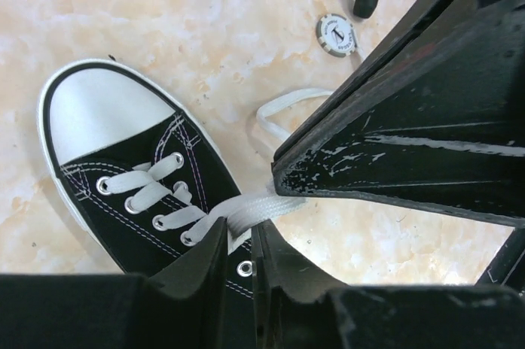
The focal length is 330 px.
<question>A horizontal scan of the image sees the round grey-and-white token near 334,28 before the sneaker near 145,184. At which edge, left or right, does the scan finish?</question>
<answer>left</answer>
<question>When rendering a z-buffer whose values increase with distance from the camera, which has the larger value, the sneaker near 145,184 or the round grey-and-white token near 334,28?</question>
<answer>the round grey-and-white token</answer>
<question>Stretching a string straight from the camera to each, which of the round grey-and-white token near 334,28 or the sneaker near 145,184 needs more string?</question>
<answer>the round grey-and-white token</answer>
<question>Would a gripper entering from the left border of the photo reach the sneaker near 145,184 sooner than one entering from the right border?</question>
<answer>yes</answer>
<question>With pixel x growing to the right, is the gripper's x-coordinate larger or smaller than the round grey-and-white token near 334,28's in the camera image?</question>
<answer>smaller</answer>
